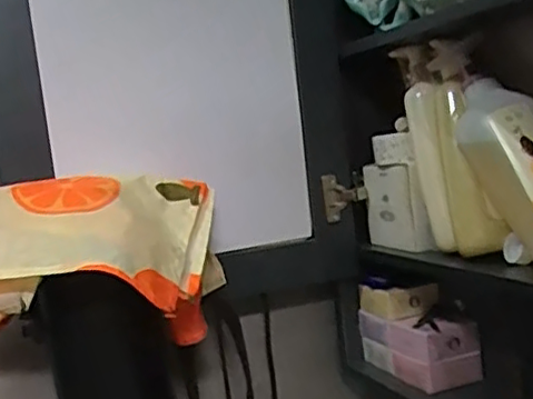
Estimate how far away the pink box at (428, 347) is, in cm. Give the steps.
Edges: (362, 348), (482, 360)
Real size ≈ 15.3 cm
Size in the image = √((482 − 362)² + (360 − 348)²) = 121 px
Focal length ≈ 680 px
Distance = focal length × real size ÷ size in the image = 680 × 15.3 ÷ 121 = 86.0 cm
